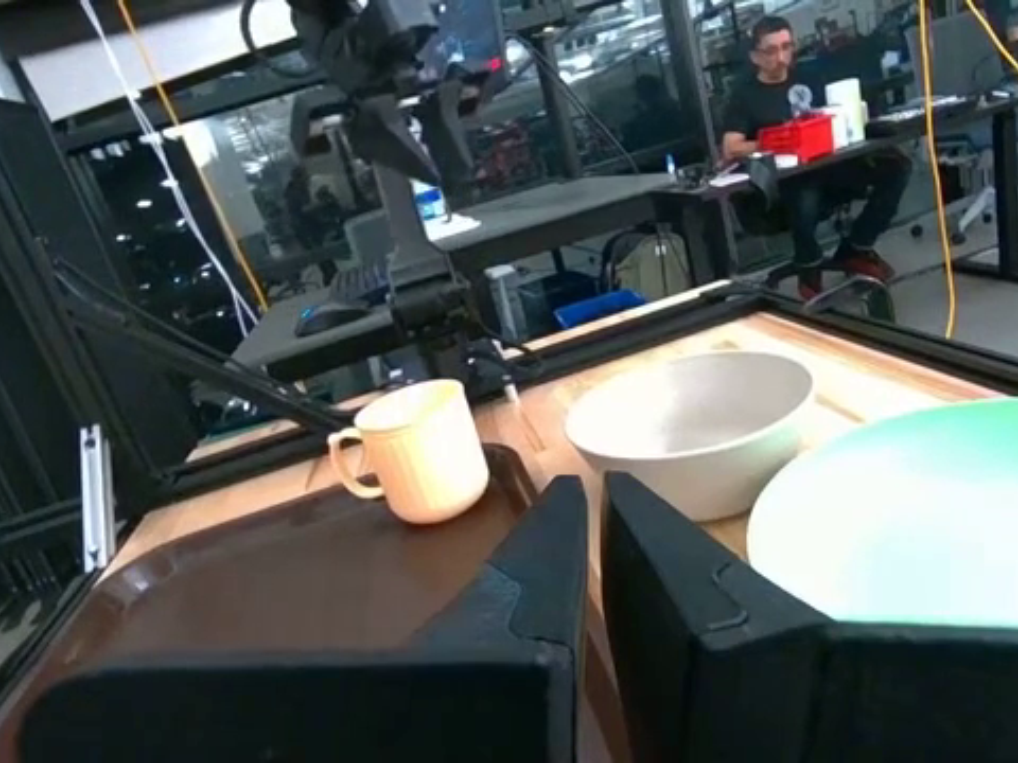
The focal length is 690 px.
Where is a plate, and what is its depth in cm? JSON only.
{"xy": [987, 511], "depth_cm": 37.8}
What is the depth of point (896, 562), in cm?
36.1
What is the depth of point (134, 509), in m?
0.738
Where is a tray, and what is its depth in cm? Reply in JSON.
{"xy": [312, 575], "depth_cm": 50.8}
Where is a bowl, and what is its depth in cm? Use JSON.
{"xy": [686, 422], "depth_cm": 54.9}
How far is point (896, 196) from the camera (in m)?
2.716
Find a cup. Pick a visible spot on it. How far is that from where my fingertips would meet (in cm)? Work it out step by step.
Where the fingertips would meet: pixel (591, 499), depth ≈ 10.9 cm
Cup: pixel (412, 427), depth ≈ 49.5 cm
Ahead = object depth − fingertip depth = 49.5 − 10.9 = 38.6 cm
Right of the fingertips ≈ -9.1 cm
Down from the fingertips ≈ 1.3 cm
Distance = √(ahead² + right² + down²) = √(38.6² + (-9.1)² + 1.3²) = 39.7 cm
